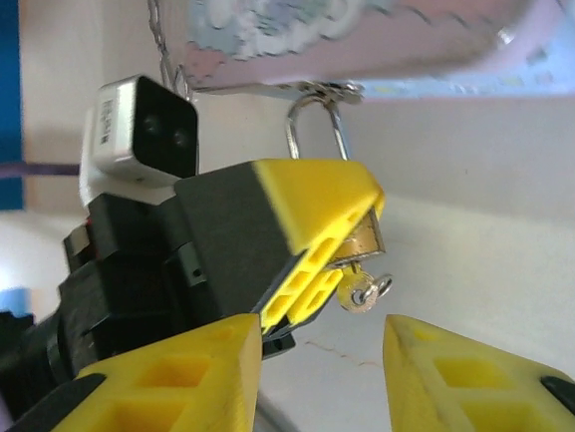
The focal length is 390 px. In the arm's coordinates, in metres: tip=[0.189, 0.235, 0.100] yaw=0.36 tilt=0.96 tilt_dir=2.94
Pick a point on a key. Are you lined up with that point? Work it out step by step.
Key: pixel (363, 291)
Going straight down, the gripper lands at: (503, 278)
Error right in the image ≈ -0.024 m
Error up in the image ≈ -0.001 m
Image right, in the arm's axes = (cos(yaw), sin(yaw)) = (cos(0.36), sin(0.36)) = (0.936, 0.352)
Image up, in the arm's axes = (-sin(yaw), cos(yaw)) = (-0.352, 0.936)
Move = error right × image right + error up × image up = -0.024 × (0.936, 0.352) + (-0.001) × (-0.352, 0.936) = (-0.022, -0.009) m
Goal = tip + move = (0.189, 0.235) + (-0.022, -0.009) = (0.167, 0.226) m
Distance to move = √((-0.022)² + (-0.009)²) = 0.024 m
Lined up (within 0.02 m)? 0.024 ≥ 0.02, so no
